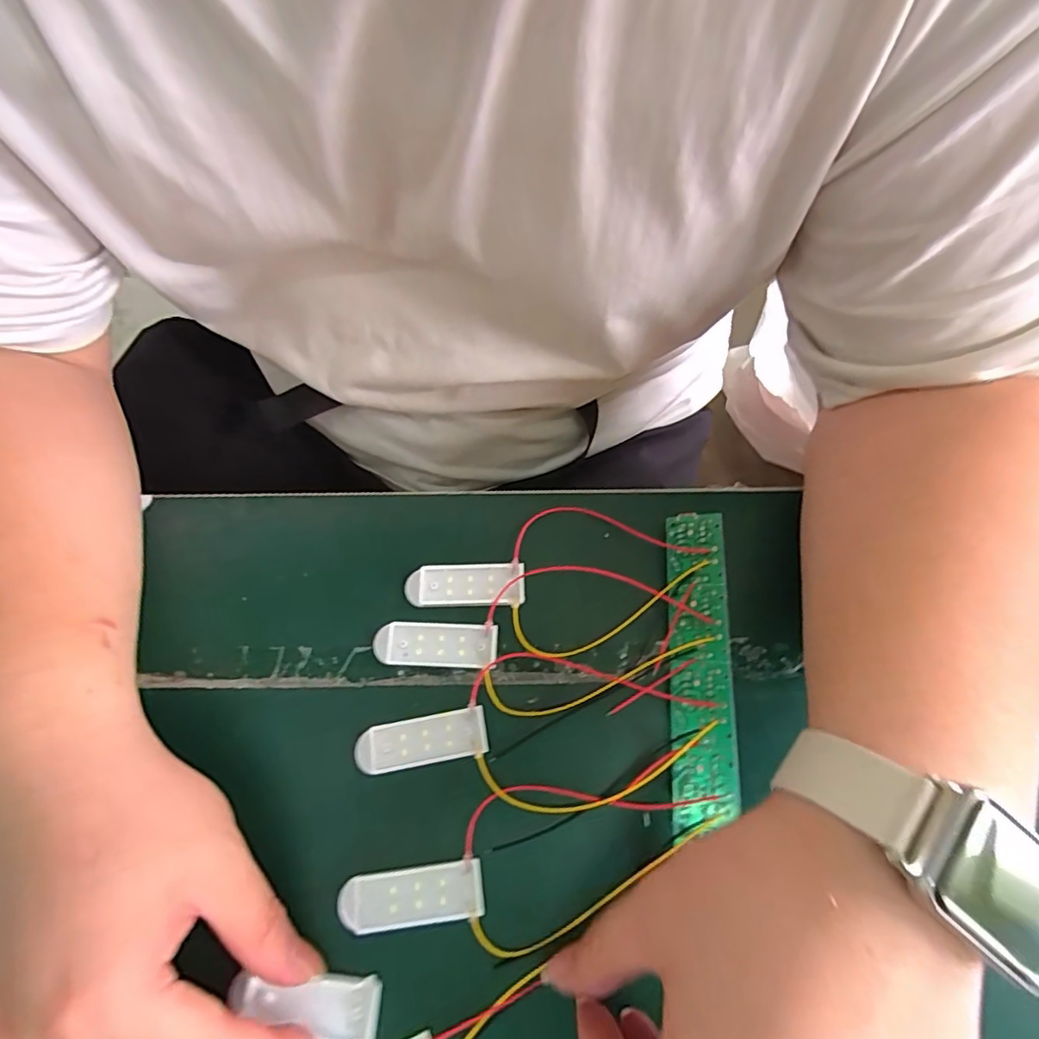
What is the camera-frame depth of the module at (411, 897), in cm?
22.8
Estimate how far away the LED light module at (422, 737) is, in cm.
25.0
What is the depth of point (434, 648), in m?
0.264
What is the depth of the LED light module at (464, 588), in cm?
27.7
